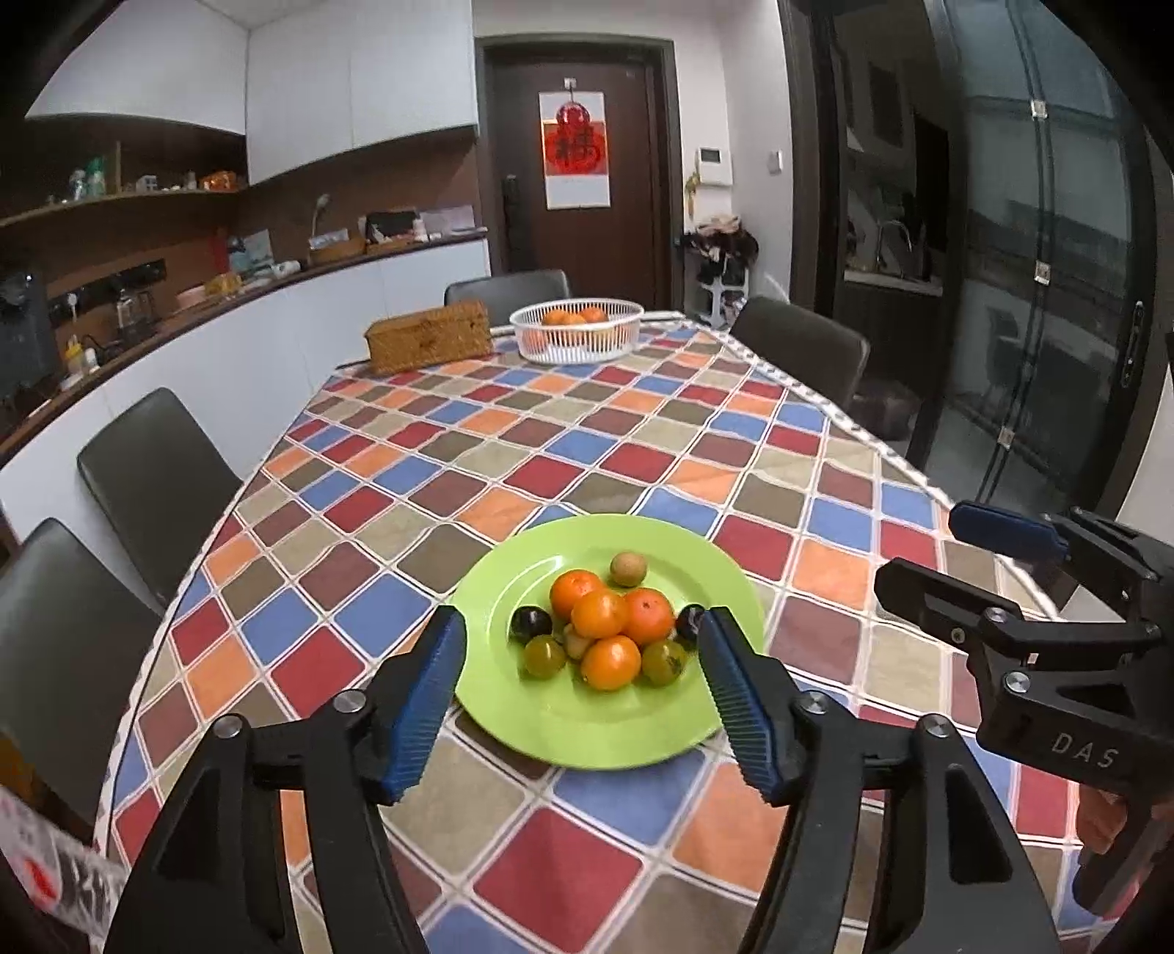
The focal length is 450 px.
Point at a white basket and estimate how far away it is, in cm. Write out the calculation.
Location: (609, 339)
Opposite edges: (515, 334), (639, 328)
Span in the image = √((639 − 515)² + (334 − 328)²) = 124 px
True span ≈ 23.1 cm
Depth = focal length × true span / span in the image = 450 × 23.1 / 124 = 83.8 cm
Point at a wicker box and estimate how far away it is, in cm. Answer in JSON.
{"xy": [438, 336], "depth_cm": 81.8}
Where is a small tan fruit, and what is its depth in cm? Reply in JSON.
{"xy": [629, 568], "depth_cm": 32.5}
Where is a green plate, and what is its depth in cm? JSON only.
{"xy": [556, 720], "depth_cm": 24.1}
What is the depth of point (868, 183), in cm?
177.3
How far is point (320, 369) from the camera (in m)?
1.68
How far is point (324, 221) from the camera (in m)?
1.54
